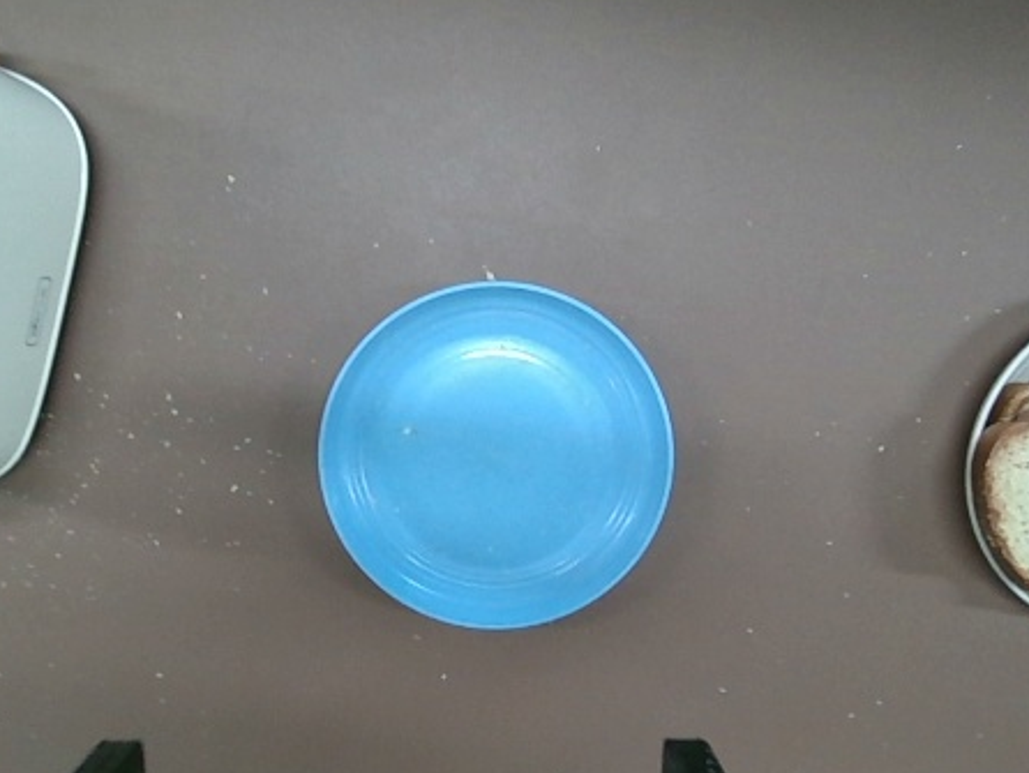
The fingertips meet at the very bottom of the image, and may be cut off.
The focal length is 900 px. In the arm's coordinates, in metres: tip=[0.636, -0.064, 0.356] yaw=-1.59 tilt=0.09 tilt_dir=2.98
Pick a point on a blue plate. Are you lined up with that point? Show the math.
Blue plate: pixel (497, 441)
Where the gripper would land: (452, 422)
Gap right in the image ≈ 0.025 m
Gap up in the image ≈ -0.012 m
Image right, in the arm's axes = (cos(yaw), sin(yaw)) = (cos(-1.59), sin(-1.59)) = (-0.019, -1.000)
Image up, in the arm's axes = (-sin(yaw), cos(yaw)) = (1.000, -0.019)
Move = gap right * image right + gap up * image up = 0.025 * (-0.019, -1.000) + (-0.012) * (1.000, -0.019) = (-0.012, -0.025) m
Goal = tip + move = (0.636, -0.064) + (-0.012, -0.025) = (0.624, -0.089) m
Length of the move = sqrt((-0.012)^2 + (-0.025)^2) = 0.028 m
Lined up (within 0.02 m)? 0.028 >= 0.02, so no
